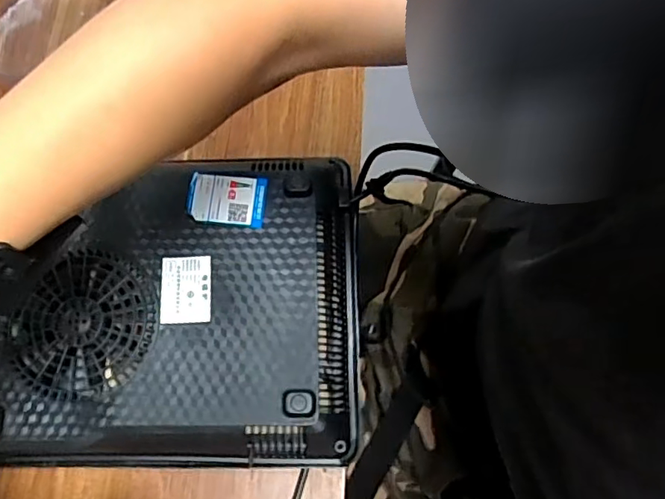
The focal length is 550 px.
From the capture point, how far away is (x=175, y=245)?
0.45m

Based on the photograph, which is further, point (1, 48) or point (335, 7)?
point (1, 48)

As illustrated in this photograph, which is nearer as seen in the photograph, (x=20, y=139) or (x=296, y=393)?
(x=20, y=139)

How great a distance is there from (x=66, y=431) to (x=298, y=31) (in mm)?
350

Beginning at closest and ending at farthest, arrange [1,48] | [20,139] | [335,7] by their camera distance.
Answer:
[20,139] < [335,7] < [1,48]

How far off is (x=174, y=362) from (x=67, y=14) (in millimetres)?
429

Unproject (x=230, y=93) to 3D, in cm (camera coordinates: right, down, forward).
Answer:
(-4.9, -7.5, 26.2)

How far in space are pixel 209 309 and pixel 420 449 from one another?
1.054ft

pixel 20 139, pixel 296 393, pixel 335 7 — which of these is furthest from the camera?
pixel 296 393

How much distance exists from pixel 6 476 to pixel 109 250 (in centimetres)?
20.5

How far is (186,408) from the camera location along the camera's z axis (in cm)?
41.4

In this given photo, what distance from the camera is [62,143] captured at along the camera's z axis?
0.23m

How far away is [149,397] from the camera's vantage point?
1.364ft

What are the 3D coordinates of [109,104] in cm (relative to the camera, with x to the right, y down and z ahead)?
(-9.6, -6.2, 22.9)

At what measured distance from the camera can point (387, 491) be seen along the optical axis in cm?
63.8

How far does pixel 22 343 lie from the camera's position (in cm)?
42.5

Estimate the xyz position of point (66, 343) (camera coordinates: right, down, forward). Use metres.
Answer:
(-0.214, 0.075, 0.428)

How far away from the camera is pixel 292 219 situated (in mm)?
463

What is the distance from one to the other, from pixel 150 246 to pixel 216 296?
0.238 ft

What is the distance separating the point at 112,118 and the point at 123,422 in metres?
0.27

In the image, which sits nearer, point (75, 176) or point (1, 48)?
point (75, 176)

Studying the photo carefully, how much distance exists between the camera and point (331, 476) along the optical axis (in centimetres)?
45.6

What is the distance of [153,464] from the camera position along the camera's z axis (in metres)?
0.44
